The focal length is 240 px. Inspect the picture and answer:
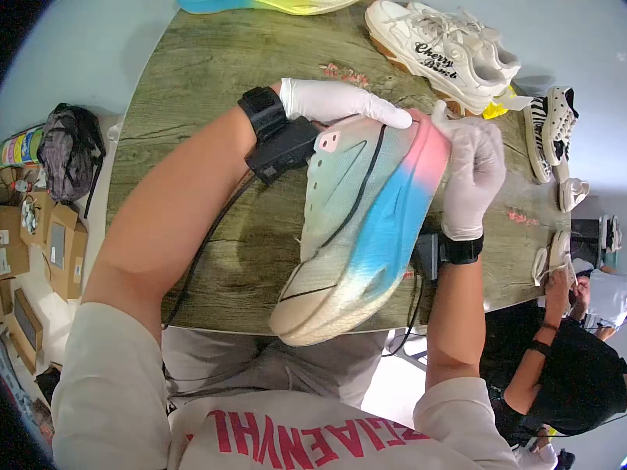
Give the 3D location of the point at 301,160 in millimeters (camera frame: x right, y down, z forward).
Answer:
(-12, -70, 221)

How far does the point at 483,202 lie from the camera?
0.22 meters

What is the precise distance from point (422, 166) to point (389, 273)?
114 mm

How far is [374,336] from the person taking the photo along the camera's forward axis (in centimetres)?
42.6

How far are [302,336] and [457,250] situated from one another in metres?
0.21

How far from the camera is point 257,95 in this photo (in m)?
0.21

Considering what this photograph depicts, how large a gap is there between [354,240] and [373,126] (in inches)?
4.33

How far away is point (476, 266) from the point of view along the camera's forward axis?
0.895 ft

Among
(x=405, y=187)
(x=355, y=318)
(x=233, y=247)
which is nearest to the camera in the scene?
(x=355, y=318)

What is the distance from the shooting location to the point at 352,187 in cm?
20.1

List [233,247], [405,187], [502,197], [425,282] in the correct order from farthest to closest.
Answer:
[502,197]
[425,282]
[233,247]
[405,187]

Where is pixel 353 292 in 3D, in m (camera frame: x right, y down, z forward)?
(0.031, 0.045, 0.183)

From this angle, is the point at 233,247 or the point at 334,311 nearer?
the point at 334,311

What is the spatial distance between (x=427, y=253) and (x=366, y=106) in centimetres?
19.6

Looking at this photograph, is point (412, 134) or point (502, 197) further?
point (502, 197)

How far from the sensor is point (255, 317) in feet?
0.90

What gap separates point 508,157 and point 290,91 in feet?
1.52

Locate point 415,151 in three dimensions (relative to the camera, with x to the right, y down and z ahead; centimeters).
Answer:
(10.0, -8.3, 21.4)

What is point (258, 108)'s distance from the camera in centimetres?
20.8

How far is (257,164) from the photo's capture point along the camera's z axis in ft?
0.72

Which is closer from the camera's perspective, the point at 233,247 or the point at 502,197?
the point at 233,247

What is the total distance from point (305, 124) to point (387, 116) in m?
0.08

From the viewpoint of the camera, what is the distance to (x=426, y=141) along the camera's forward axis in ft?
0.70
